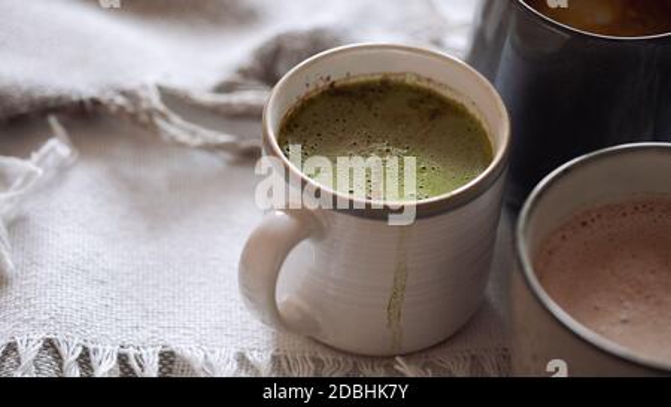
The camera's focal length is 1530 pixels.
<question>Calculate the distance from the white ceramic mug located at column 367, row 249 to the mug rim located at column 397, row 206. In cm, please. Number only.</question>
<answer>2.3</answer>
<question>How long do you think the green matcha drink is? In cm, please. Number only.</question>
<answer>7.7</answer>
<question>Let's figure out how wide the white ceramic mug located at column 367, row 249 is. In cm, please. Number only.</question>
<answer>9.0</answer>
<question>What's the span of the mug rim located at column 397, row 206 along its longest direction? In cm, please. Number only.</question>
<answer>8.5</answer>
